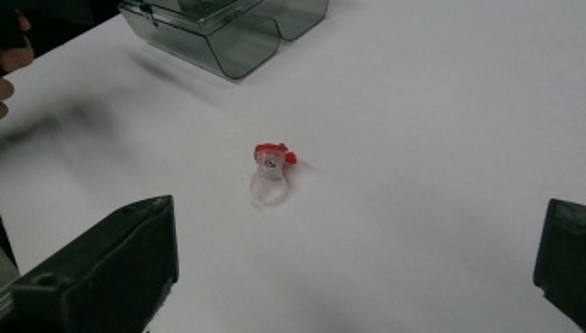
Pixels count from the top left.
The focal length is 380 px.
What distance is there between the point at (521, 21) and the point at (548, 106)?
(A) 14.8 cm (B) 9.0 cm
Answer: B
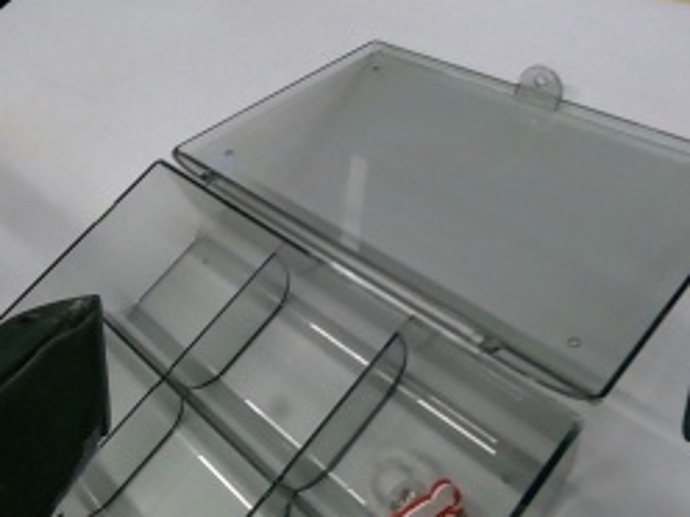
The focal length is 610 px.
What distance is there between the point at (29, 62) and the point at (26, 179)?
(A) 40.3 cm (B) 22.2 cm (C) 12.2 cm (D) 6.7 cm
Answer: C
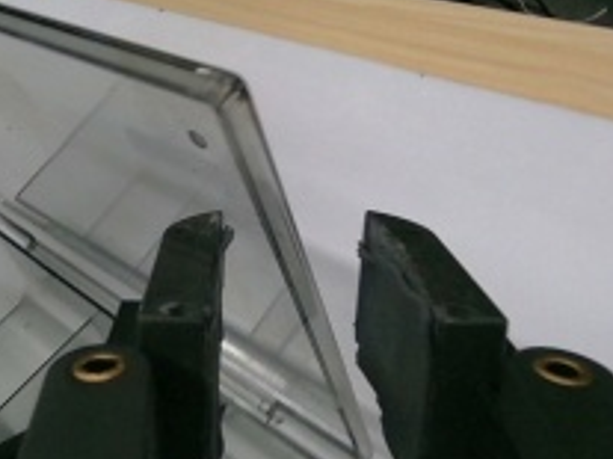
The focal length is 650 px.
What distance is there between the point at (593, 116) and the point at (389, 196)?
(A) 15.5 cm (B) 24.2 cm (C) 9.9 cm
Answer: C
